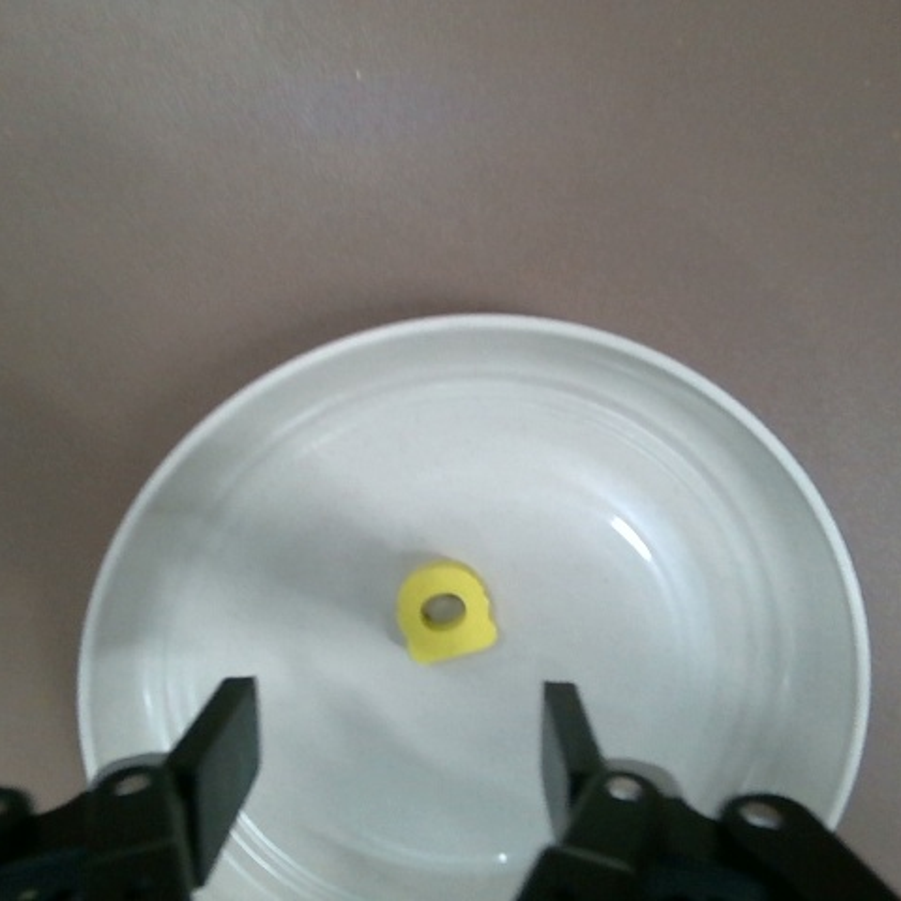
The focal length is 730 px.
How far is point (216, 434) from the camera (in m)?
0.169
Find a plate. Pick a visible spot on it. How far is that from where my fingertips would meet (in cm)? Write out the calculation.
Where the fingertips would meet: pixel (403, 717), depth ≈ 16.4 cm
Plate: pixel (657, 552), depth ≈ 19.8 cm
Ahead = object depth - fingertip depth = 19.8 - 16.4 = 3.4 cm
Right of the fingertips ≈ 6.7 cm
Down from the fingertips ≈ -3.3 cm
Distance = sqrt(ahead^2 + right^2 + down^2) = sqrt(3.4^2 + 6.7^2 + (-3.3)^2) = 8.2 cm
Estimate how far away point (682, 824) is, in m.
0.111
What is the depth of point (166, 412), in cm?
19.2
